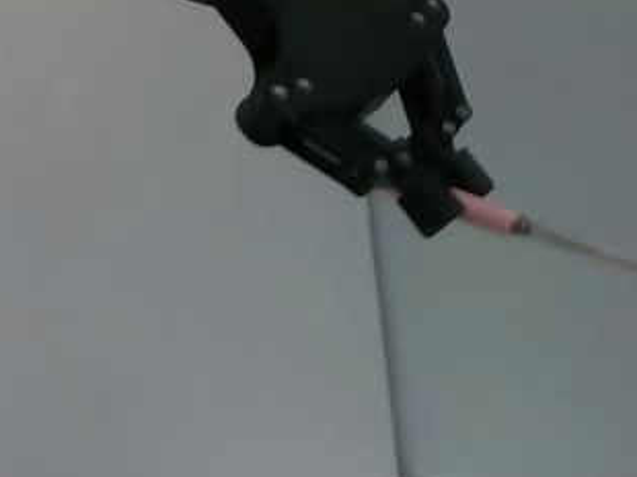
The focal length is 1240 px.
### Tell me how far into the scene the point at (95,196) sits, measured from the camera. (Unit: mm)
About 902 mm.

### I need to know which is nearer the camera, the point at (522,1) or the point at (329,434).
The point at (522,1).

### From the camera, how far is the point at (40,251), in mm?
About 881 mm.

### Quick check: how far is the point at (83,64) from the point at (329,434), in mm?
About 342 mm.

### What's the depth of the point at (605,344) in this frame, in mm?
About 813 mm.

### Find the depth of the point at (83,64). (Unit: mm)
About 902 mm.

